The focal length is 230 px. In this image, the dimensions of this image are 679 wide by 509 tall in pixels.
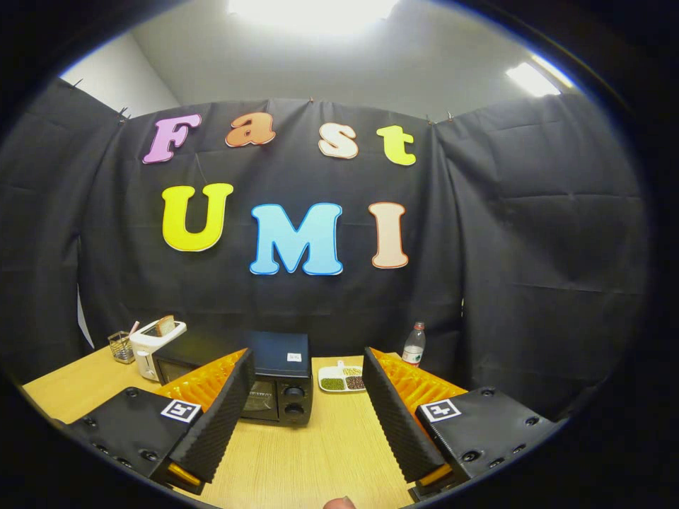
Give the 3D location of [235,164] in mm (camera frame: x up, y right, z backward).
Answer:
(439, -419, -830)

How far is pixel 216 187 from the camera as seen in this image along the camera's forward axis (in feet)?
2.637

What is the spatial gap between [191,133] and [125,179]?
16.23 inches

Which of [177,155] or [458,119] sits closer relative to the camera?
[177,155]

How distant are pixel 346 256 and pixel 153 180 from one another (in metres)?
0.941

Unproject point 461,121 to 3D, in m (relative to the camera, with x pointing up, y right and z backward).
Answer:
(0.824, 0.685, -0.916)

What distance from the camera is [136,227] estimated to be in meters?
0.699

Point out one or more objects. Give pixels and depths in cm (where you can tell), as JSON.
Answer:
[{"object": "white pop-up toaster", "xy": [155, 346]}, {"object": "black toaster oven", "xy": [273, 382], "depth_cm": 35.5}, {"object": "wooden table", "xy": [308, 453]}, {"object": "white dish", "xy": [341, 379], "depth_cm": 56.7}, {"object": "water bottle", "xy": [414, 343]}, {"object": "small wire basket", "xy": [122, 346]}]

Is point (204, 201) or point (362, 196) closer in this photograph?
point (204, 201)

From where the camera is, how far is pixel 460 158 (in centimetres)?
93.9

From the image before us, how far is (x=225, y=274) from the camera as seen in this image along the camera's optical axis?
2.592 feet

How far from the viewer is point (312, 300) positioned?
0.858 meters

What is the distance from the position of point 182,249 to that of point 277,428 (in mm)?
786

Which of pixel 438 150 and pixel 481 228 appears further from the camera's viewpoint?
pixel 438 150

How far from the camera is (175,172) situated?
2.494 feet

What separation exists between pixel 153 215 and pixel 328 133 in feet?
2.908

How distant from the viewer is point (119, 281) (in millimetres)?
656

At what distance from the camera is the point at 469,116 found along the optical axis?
86.5 cm
